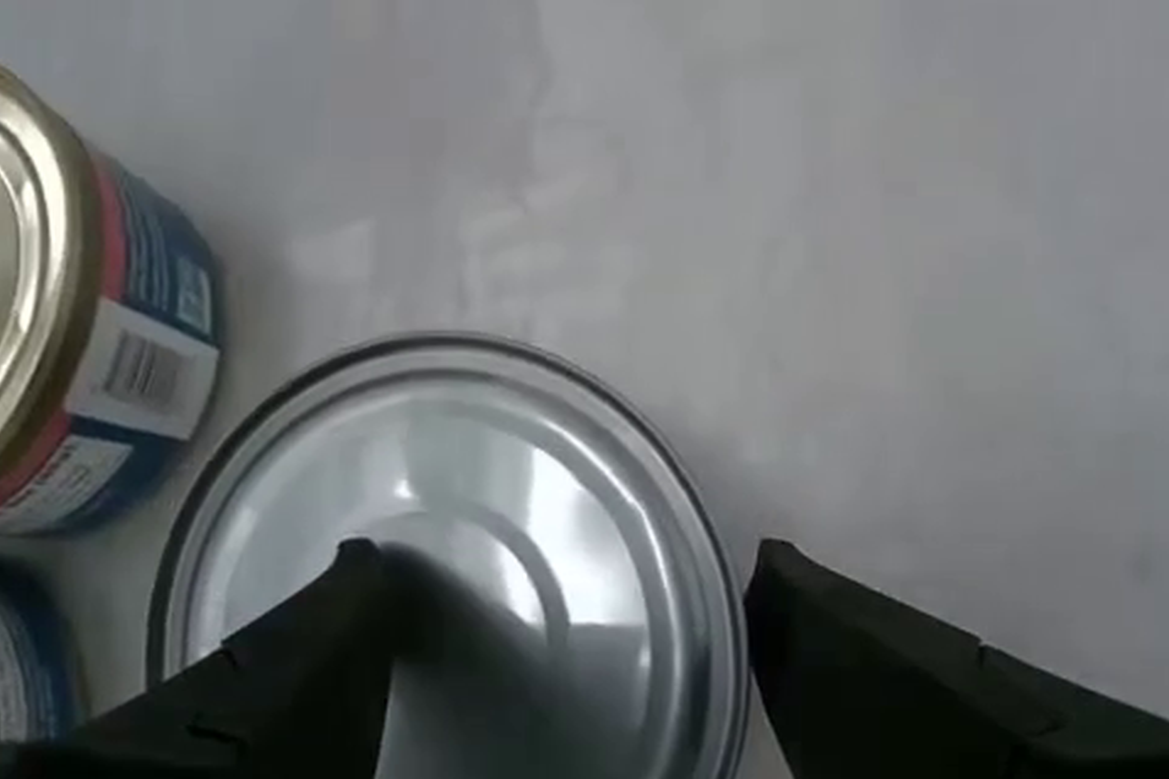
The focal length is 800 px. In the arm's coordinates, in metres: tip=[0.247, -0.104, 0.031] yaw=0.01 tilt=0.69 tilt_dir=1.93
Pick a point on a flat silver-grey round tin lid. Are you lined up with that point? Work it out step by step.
Flat silver-grey round tin lid: pixel (449, 576)
Spot straight below the gripper: (568, 586)
Offset right in the picture ~ -0.015 m
Offset up in the picture ~ 0.000 m
Picture right, in the arm's axes = (cos(yaw), sin(yaw)) = (cos(0.01), sin(0.01)) = (1.000, 0.010)
Picture up, in the arm's axes = (-sin(yaw), cos(yaw)) = (-0.010, 1.000)
Move = offset right * picture right + offset up * picture up = -0.015 * (1.000, 0.010) + 0.000 * (-0.010, 1.000) = (-0.015, 0.000) m
Target = tip + move = (0.247, -0.104) + (-0.015, 0.000) = (0.232, -0.104) m
Length of the move = sqrt((-0.015)**2 + 0.000**2) = 0.015 m
Lined up (within 0.02 m)? 0.015 < 0.02, so yes
